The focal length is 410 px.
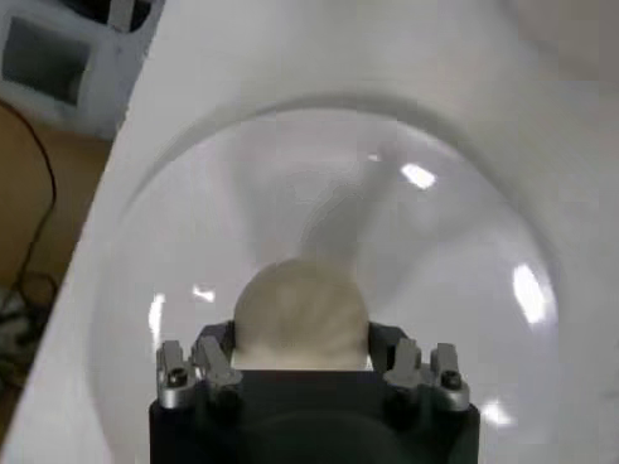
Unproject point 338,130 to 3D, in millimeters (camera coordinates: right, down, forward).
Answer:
(18, -66, 273)

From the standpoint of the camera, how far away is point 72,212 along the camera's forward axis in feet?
3.273

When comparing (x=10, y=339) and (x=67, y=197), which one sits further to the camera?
(x=67, y=197)

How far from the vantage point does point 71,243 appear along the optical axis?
3.280 feet

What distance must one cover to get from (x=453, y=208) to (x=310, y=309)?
13.0cm

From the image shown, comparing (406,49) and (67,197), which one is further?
(67,197)

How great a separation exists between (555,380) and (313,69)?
26.9 cm

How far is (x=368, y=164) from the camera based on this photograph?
28.2 centimetres

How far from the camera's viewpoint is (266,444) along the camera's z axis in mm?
121

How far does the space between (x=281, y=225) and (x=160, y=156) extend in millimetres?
101

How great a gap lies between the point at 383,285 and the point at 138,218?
0.177 meters

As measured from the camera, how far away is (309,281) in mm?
225

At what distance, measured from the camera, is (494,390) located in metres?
0.298

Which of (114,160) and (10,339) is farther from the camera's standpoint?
(10,339)

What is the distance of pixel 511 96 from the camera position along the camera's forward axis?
0.299m

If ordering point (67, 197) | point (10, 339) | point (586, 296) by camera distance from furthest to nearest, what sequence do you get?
point (67, 197), point (10, 339), point (586, 296)

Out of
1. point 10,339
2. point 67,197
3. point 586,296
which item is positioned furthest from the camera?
point 67,197

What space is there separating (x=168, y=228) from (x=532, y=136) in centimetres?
26.4

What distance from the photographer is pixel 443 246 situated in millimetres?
292

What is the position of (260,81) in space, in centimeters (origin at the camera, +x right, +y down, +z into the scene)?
(-3.5, -10.7, 29.3)

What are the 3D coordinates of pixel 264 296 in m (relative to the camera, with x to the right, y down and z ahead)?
(-0.025, 0.035, 0.222)

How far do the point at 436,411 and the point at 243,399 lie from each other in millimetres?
67

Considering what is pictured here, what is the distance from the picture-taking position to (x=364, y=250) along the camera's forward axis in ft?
0.973
